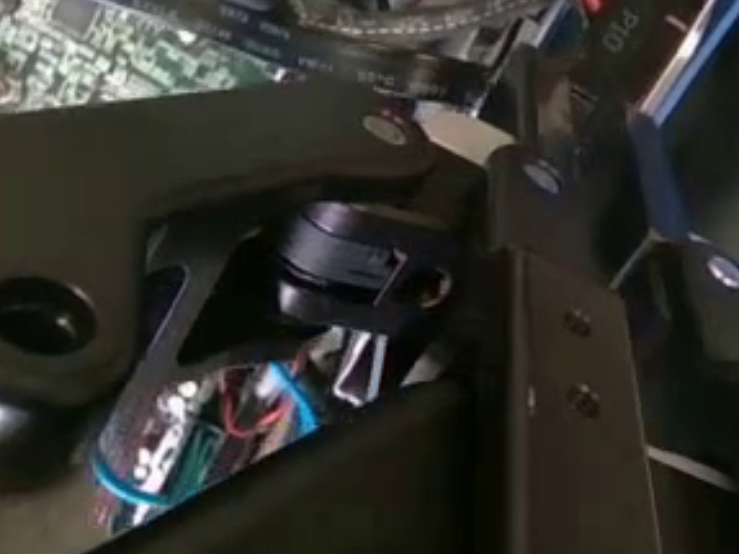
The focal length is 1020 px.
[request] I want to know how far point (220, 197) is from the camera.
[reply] 9.4cm
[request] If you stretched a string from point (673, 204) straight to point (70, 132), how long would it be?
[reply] 7.9cm
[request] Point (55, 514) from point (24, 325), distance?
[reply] 1.3cm
